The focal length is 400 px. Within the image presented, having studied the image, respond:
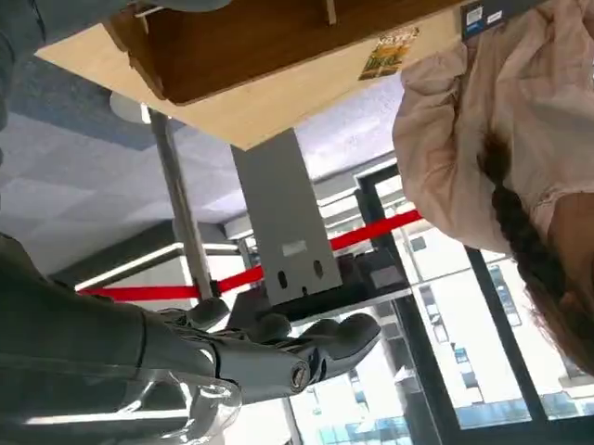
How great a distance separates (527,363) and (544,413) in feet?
1.311

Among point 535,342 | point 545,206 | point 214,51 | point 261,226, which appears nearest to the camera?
point 214,51

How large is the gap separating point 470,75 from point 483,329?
125.30 inches

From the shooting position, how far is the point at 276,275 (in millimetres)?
1164

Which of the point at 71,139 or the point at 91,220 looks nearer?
the point at 71,139

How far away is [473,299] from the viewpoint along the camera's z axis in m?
3.524

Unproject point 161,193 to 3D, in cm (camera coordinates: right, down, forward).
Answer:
(-101.5, -21.8, 292.6)

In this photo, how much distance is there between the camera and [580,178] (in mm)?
695

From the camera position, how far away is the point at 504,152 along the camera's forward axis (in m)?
0.770

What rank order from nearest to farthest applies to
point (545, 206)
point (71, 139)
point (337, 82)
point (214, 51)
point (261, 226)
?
point (214, 51) → point (337, 82) → point (545, 206) → point (261, 226) → point (71, 139)

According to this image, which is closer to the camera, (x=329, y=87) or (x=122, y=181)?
(x=329, y=87)

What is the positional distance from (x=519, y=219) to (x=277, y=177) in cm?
71.5

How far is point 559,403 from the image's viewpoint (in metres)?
3.334

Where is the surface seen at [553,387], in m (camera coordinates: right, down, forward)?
(2.059, 1.329, 3.353)

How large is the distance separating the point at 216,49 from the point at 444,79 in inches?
28.19

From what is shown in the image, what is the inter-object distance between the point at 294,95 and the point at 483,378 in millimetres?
3607

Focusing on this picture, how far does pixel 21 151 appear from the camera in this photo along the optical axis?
1.889 meters

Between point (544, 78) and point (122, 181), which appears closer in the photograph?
point (544, 78)

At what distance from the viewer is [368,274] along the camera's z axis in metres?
1.168

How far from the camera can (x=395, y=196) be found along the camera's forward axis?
3676 mm

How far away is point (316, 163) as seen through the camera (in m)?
3.439

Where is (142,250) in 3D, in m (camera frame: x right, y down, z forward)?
(-1.411, 0.257, 3.563)

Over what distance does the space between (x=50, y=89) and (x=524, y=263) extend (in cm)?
172.5
